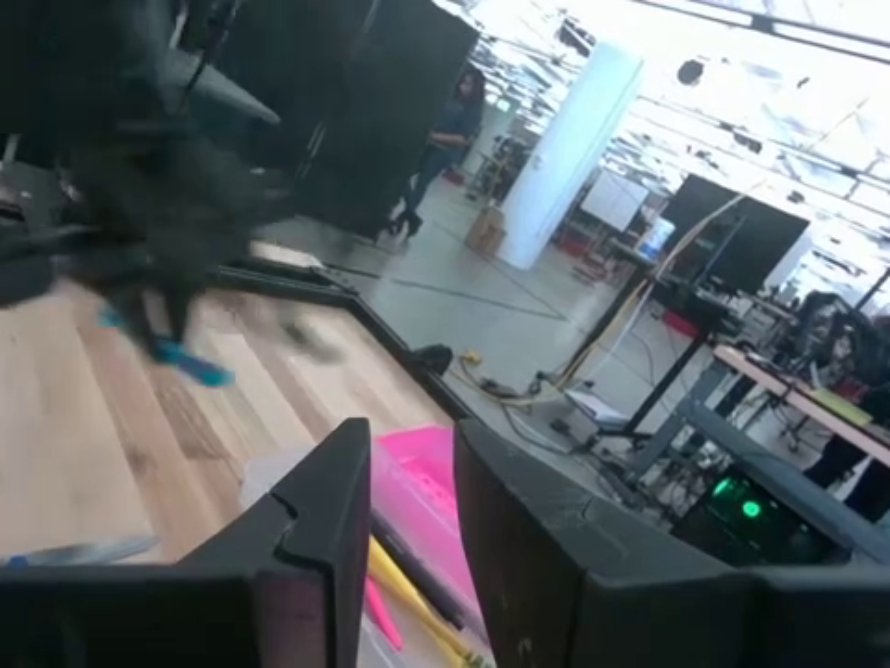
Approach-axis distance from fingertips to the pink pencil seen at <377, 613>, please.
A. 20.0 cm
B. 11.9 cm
A
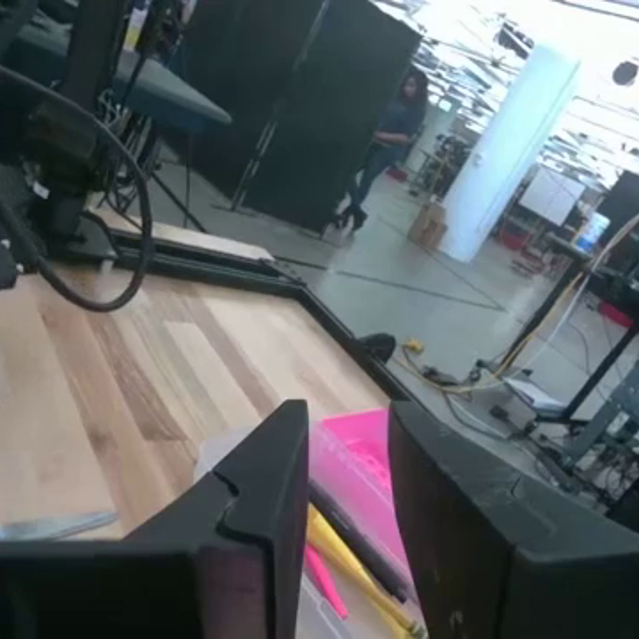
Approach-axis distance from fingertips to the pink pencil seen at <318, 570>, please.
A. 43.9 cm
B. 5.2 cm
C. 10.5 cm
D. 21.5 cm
D
